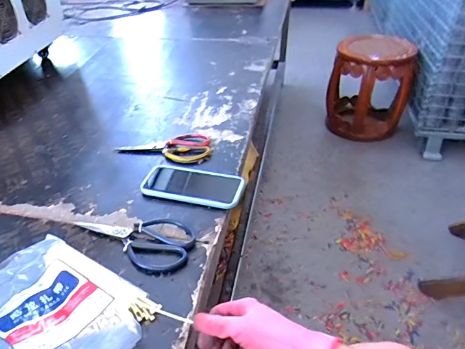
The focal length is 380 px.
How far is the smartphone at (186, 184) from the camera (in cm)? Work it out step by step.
Opposite edges: (144, 178), (242, 194)
Physical size parallel to the image plane ≈ 17.2 cm
Apparent size = sqrt((242 - 144)^2 + (194 - 178)^2) = 99 px
Depth = focal length * physical size / apparent size = 380 * 17.2 / 99 = 66.0 cm
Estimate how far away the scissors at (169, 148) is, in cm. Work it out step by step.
Opposite edges: (117, 152), (206, 136)
Physical size parallel to the image plane ≈ 18.1 cm
Apparent size = sqrt((206 - 117)^2 + (152 - 136)^2) = 90 px
Depth = focal length * physical size / apparent size = 380 * 18.1 / 90 = 76.4 cm
